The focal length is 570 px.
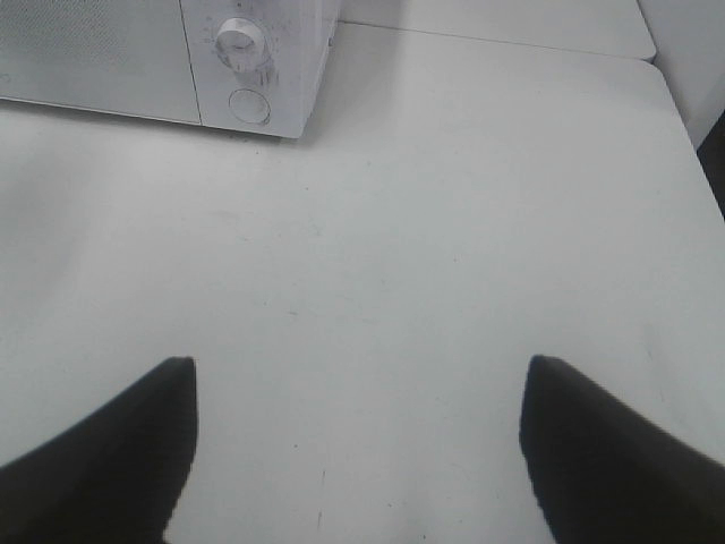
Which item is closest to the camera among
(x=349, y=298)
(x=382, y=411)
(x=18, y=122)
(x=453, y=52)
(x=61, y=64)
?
(x=382, y=411)

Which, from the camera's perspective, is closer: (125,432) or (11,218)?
(125,432)

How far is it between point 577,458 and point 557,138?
20.67 inches

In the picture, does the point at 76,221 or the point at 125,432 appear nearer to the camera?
the point at 125,432

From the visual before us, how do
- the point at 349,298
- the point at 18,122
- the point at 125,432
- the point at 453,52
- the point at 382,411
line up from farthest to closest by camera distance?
the point at 453,52, the point at 18,122, the point at 349,298, the point at 382,411, the point at 125,432

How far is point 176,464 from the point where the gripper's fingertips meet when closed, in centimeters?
3.9

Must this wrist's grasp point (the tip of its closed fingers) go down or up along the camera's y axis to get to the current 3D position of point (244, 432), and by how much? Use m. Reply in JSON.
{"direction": "down", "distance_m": 0.084}

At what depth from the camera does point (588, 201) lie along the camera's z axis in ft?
1.705

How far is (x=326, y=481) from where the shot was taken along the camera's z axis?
0.346 metres

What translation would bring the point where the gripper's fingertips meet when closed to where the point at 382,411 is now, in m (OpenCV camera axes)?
(0.013, 0.076, 0.255)

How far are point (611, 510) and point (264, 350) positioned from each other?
33.1 centimetres

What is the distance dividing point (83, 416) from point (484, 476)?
25.5 centimetres

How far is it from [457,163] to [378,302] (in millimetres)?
180

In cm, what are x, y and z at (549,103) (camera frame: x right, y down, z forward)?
(20.2, -15.8, 61.3)

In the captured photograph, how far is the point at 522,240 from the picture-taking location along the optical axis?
18.96 inches

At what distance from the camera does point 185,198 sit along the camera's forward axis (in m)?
0.485

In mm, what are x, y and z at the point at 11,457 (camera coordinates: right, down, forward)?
(-211, 124, 344)

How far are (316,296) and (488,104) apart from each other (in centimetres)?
30.7

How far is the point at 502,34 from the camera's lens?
2.283 ft

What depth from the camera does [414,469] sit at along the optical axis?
354 millimetres

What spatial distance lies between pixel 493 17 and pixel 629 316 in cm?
44.6

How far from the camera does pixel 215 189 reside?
1.621 feet

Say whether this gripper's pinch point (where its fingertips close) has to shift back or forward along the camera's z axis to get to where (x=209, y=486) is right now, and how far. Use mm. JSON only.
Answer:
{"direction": "forward", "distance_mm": 220}

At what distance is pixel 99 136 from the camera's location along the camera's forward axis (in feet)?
1.730

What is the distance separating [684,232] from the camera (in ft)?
1.651

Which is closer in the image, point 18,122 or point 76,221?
point 76,221

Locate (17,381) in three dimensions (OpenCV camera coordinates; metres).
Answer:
(-0.226, 0.086, 0.374)
